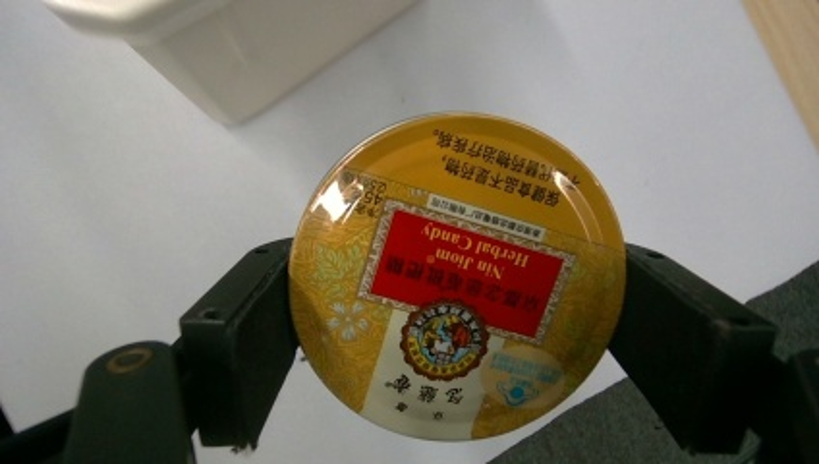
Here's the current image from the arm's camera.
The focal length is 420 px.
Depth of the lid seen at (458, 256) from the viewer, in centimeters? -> 8.2 centimeters
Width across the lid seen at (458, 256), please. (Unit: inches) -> 2.7 inches
